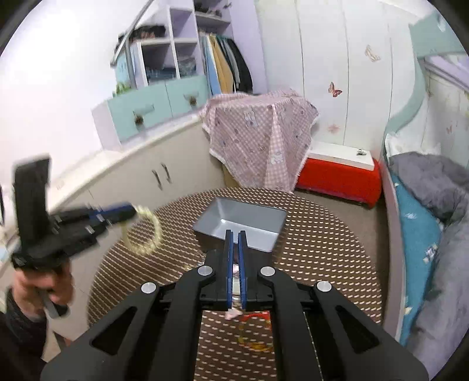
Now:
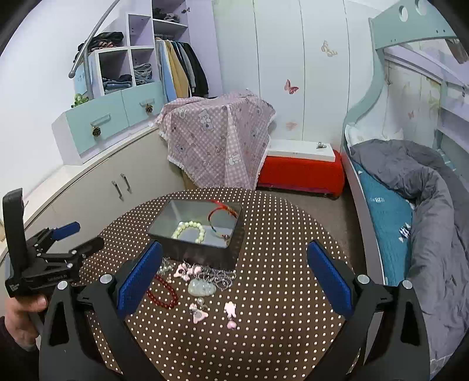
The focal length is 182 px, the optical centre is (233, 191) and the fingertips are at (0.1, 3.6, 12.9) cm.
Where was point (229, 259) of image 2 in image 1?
[270, 263]
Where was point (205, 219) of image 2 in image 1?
[249, 220]
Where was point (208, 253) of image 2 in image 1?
[252, 256]
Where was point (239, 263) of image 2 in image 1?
[278, 267]
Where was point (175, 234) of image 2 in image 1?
[218, 231]
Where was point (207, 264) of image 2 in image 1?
[248, 266]
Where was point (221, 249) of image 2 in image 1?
[264, 252]
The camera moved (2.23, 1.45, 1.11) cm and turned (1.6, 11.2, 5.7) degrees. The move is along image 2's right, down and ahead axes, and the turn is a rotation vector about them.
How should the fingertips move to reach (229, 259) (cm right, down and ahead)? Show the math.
Match in image 1: (270, 263)
Lens distortion: too large to triangulate
Depth by eye: about 25.4 cm
Right of the camera: about -0.6 cm
Down from the camera: about 10.1 cm
Offset = (right, down, depth) - fingertips = (-0.6, 10.1, 25.4) - (0.1, 3.6, 12.9) = (-0.7, 6.5, 12.5) cm
Between the fingers? no
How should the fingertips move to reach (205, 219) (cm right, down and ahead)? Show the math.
Match in image 1: (249, 220)
Lens distortion: too large to triangulate
Depth by eye: about 34.6 cm
Right of the camera: about -5.4 cm
Down from the camera: about 5.5 cm
Offset = (right, down, depth) - fingertips = (-5.4, 5.5, 34.6) - (0.1, 3.6, 12.9) = (-5.5, 1.9, 21.7) cm
Between the fingers? no
